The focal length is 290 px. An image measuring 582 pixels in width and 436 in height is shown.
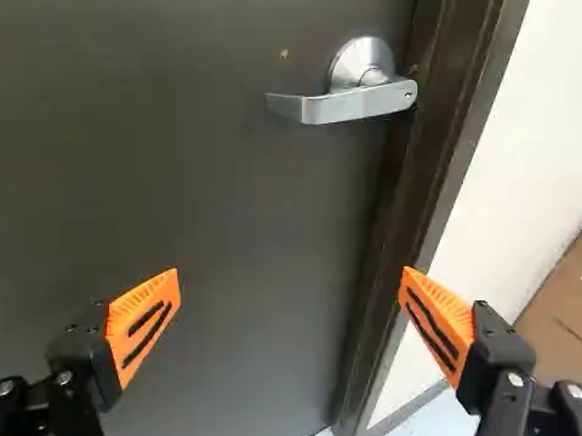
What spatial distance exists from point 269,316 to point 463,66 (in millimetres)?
405

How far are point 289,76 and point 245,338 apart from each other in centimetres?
37.9

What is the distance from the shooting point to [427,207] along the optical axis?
36.9 cm

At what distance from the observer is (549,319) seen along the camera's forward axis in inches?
36.90

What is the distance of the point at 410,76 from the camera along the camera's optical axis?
0.326 metres

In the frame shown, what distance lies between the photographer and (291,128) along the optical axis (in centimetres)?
30.5

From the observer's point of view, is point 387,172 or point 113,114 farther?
point 387,172

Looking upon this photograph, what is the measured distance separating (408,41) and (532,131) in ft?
0.766

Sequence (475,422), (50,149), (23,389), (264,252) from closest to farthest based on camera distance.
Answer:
(23,389), (50,149), (264,252), (475,422)

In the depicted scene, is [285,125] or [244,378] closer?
[285,125]

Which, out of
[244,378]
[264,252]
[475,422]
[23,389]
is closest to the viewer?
[23,389]

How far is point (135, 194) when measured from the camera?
0.263 meters

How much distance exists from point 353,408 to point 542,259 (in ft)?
2.078

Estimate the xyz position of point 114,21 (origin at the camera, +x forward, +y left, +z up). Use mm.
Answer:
(195, 124, 139)

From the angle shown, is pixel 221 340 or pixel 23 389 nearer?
pixel 23 389

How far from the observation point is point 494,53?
265mm

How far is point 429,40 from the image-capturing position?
0.296m

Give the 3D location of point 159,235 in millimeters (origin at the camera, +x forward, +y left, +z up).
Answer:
(297, 136, -18)

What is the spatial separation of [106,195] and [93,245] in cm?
5.4

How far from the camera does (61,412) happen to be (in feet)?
0.305

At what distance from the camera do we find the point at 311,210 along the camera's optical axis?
1.246 ft

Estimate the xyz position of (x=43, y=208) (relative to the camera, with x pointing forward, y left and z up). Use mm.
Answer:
(233, 205, 8)
